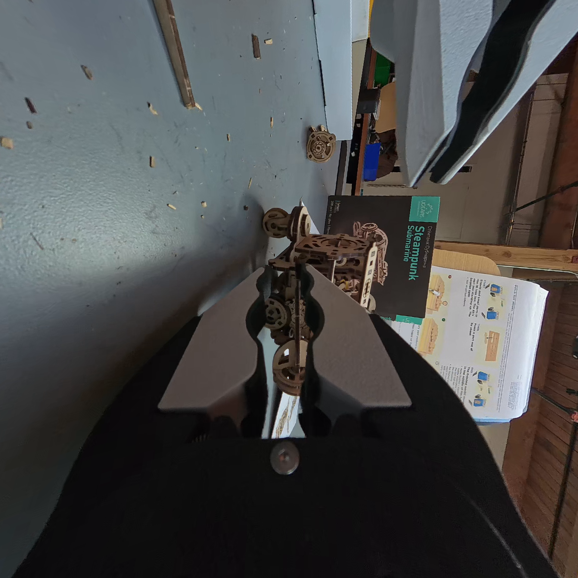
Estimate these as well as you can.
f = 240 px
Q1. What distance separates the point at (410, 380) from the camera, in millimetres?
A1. ~70 millimetres

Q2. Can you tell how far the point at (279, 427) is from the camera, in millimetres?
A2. ~280 millimetres

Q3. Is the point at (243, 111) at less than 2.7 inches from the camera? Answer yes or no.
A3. No

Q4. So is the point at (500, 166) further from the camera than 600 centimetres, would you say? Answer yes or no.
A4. No

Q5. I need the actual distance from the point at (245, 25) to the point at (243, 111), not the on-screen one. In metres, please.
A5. ~0.038 metres

